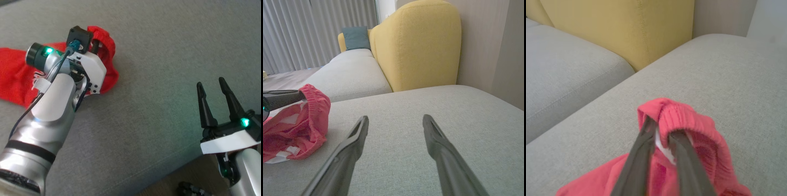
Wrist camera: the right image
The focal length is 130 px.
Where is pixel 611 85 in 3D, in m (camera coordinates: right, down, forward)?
(-0.152, -0.040, 0.452)

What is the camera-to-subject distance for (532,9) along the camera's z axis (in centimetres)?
120.8

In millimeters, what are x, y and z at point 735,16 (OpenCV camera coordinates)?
(296, -308, 490)

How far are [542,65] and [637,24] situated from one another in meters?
0.351

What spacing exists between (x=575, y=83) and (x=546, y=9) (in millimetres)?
979

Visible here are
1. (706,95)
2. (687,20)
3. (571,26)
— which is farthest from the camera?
(571,26)

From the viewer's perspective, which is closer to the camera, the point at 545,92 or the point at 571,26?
the point at 545,92

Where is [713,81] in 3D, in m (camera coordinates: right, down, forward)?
(0.116, -0.033, 0.267)

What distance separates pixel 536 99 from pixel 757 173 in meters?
0.496

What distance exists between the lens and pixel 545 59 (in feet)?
1.618

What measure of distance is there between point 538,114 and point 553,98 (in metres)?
0.053

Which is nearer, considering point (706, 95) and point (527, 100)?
point (706, 95)

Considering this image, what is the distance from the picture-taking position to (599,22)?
0.537 m

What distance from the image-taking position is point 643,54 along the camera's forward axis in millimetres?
498

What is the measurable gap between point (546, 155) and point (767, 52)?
526mm

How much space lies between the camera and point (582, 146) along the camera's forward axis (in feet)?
0.659

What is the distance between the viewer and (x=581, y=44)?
615 mm

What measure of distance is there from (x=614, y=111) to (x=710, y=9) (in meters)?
0.557

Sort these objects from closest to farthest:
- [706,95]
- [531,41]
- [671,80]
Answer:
[706,95], [671,80], [531,41]

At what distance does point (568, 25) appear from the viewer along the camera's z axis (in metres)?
0.798

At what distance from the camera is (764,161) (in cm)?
15.1

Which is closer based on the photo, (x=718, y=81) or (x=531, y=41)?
(x=718, y=81)

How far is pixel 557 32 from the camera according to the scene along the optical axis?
82.1 centimetres
